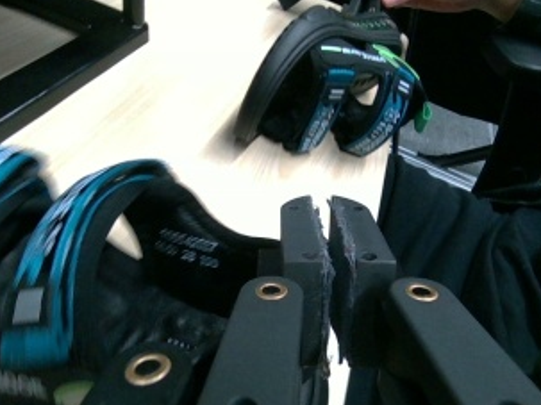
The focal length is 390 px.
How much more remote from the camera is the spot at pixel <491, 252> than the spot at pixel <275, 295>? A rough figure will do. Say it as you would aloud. two hundred thirty-six millimetres
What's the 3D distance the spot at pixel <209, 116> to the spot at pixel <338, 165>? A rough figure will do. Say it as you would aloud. one hundred two millimetres
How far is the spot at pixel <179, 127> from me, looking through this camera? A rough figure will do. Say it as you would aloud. two hundred seventy-four millimetres
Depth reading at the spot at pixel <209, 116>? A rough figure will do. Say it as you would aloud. two hundred eighty-nine millimetres
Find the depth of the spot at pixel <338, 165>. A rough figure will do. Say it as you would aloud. two hundred eighty-eight millimetres
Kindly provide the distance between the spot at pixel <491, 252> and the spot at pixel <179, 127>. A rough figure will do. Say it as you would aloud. two hundred sixty-five millimetres
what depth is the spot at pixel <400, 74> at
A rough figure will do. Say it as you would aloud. two hundred fifty-eight millimetres
